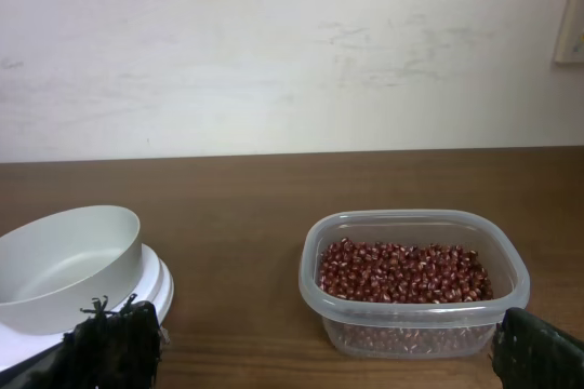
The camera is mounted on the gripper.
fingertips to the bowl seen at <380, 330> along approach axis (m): 0.106
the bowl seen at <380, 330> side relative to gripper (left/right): right
